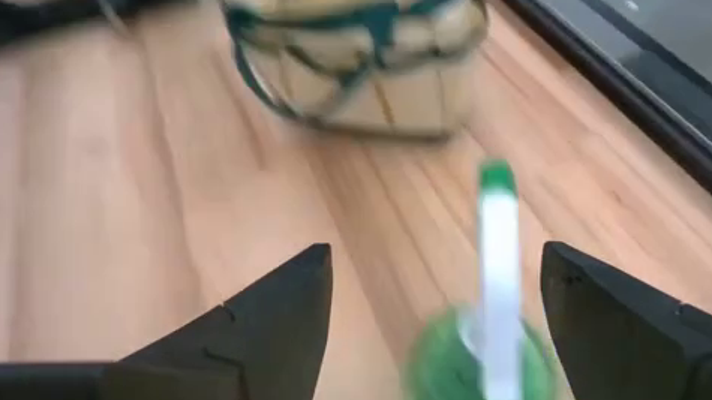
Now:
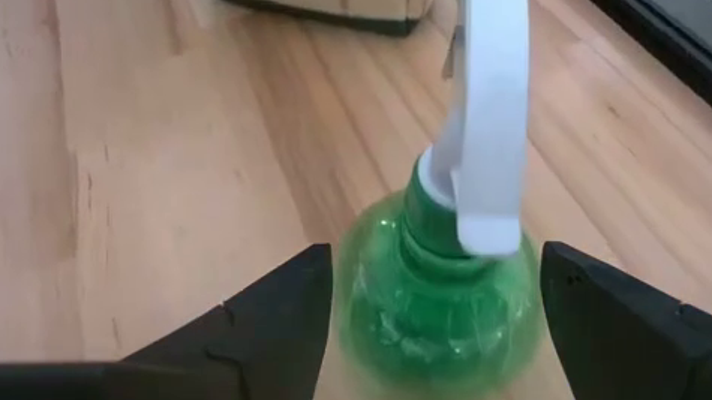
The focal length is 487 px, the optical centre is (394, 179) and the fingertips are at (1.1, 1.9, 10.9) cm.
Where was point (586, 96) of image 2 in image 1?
[598, 189]
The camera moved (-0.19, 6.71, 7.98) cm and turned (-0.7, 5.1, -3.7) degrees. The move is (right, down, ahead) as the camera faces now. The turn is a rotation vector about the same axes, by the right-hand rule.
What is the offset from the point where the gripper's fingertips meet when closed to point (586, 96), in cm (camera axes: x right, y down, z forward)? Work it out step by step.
In image 1: (598, 189)
Lens distortion: small
With the camera's turn undone = (598, 189) rotated by (0.7, -5.1, 3.7) degrees = (548, 194)
Shift in y = 194 - 96 = 98 px
Pixels from centre = 194 - 179 = 15 px
Depth = (focal length * move down - pixels from centre * move ahead) / shift = (487 * 6.71 - 15 * 7.98) / 98 = (3267.77 - 119.7) / 98 = 3148.07 / 98 = 32.1 cm
Right of the camera = (x - centre x) * depth / focal length = (586 - 394) * 32.1 / 487 = 12.7 cm
Down from the camera = (y - centre y) * depth / focal length = (96 - 179) * 32.1 / 487 = -5.5 cm
From the fingertips = (right, down, depth) - fingertips = (12.7, -5.5, 32.1) - (1.1, 1.9, 10.9) = (11.6, -7.4, 21.2) cm
Would the fingertips close on that exact spot? no
